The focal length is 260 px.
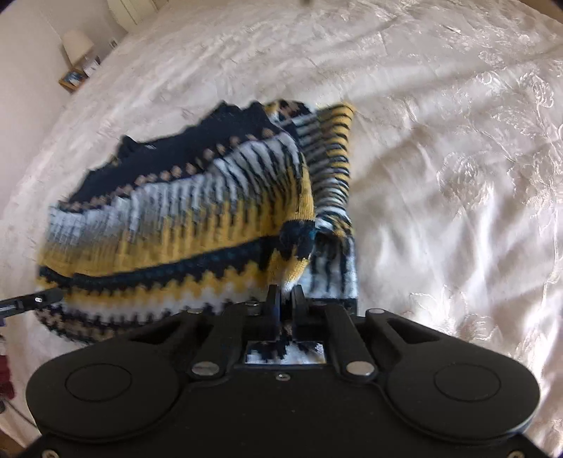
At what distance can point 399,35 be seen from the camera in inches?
11.14

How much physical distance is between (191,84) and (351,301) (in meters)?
0.406

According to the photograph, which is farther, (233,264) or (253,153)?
(253,153)

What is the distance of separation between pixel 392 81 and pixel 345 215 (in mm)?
183

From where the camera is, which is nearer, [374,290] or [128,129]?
[374,290]

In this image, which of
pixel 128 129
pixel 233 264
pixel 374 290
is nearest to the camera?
pixel 374 290

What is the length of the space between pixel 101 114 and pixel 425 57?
664 mm

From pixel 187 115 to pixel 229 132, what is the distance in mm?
136

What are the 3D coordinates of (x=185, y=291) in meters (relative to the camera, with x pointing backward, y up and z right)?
(-0.187, -0.046, -0.076)

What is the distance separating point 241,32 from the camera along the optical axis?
433mm

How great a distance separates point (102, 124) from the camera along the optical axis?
431 mm

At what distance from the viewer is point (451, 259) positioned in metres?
0.149

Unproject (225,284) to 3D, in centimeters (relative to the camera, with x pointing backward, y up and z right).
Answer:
(-17.9, -3.8, -4.2)

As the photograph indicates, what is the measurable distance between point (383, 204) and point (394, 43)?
27.4 cm

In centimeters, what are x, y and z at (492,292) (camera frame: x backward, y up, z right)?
(-13.1, -4.2, 14.0)

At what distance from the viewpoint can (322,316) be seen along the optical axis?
0.304ft

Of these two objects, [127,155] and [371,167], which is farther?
[127,155]

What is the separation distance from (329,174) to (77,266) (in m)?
0.299

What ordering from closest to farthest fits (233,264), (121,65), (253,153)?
(233,264), (253,153), (121,65)

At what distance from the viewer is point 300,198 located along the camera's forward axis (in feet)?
0.582

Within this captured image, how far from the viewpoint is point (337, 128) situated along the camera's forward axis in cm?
21.2

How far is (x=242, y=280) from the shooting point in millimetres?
177

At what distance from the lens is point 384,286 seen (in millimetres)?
155
